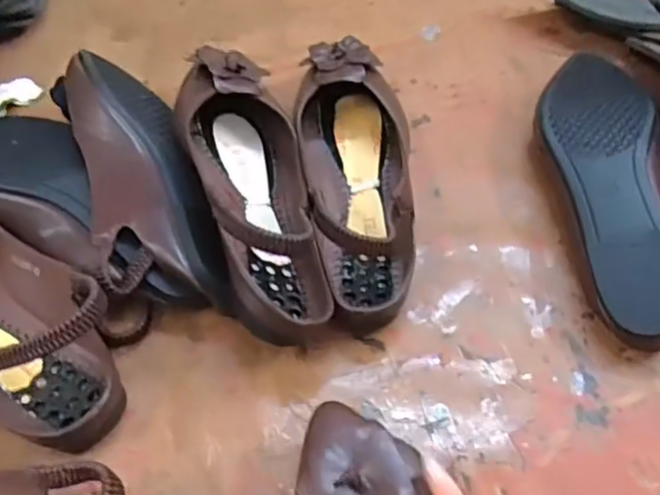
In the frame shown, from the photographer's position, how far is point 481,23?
61.8cm

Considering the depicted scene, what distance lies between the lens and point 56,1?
25.91 inches

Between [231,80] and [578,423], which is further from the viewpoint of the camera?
[231,80]

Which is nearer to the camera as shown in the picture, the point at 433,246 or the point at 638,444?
the point at 638,444

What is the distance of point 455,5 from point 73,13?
1.274ft

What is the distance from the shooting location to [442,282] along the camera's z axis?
0.440 meters

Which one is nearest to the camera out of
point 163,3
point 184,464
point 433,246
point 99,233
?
point 184,464

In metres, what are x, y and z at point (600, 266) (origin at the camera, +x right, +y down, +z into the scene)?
(0.176, 0.013, 0.405)

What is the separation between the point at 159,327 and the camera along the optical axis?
42.8 cm

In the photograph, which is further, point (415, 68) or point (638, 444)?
point (415, 68)

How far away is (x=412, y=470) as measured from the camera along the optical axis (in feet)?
1.035

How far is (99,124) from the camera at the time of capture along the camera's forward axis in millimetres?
459

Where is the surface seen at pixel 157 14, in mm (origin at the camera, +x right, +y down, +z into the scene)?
(-175, -237, 650)

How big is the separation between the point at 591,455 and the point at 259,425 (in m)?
0.197

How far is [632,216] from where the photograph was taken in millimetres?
411

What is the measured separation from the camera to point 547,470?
1.183 feet

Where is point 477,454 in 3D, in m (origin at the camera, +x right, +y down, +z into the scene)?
(0.087, 0.122, 0.368)

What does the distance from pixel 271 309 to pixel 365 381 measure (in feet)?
0.262

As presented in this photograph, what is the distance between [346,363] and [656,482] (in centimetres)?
19.3

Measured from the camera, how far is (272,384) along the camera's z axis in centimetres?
40.0

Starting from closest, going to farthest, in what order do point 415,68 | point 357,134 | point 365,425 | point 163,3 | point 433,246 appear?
1. point 365,425
2. point 433,246
3. point 357,134
4. point 415,68
5. point 163,3

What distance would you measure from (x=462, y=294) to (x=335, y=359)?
100 mm

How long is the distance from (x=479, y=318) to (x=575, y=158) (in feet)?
0.454
